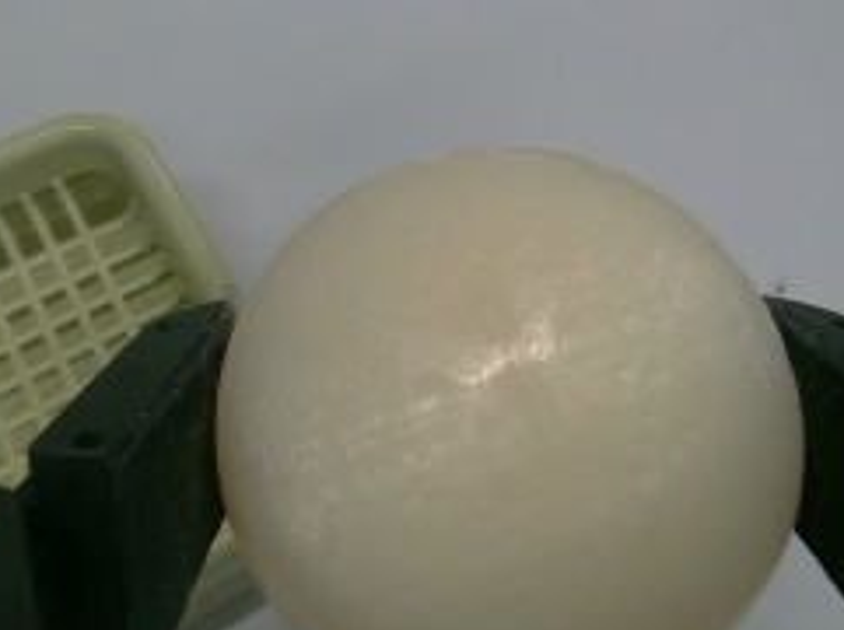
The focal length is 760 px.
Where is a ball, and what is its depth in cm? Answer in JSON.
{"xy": [513, 428], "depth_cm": 7.1}
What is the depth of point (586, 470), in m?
0.070
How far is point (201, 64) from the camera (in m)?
0.247
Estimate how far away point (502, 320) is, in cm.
7.4
